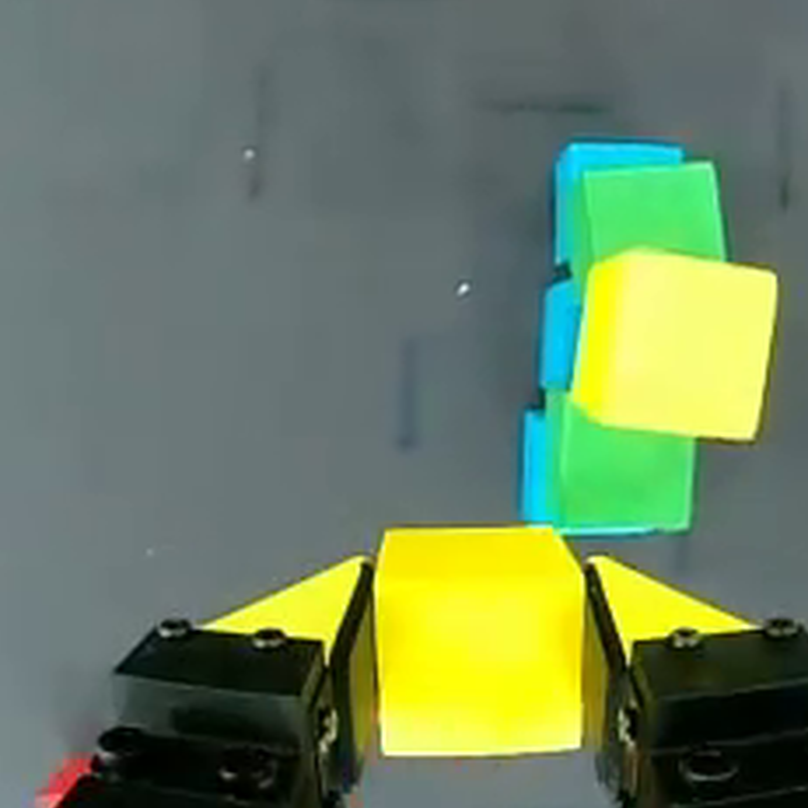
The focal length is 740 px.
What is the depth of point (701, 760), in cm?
6.1
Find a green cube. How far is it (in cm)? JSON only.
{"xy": [627, 204], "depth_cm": 15.7}
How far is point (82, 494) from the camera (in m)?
0.199
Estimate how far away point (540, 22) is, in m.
0.218
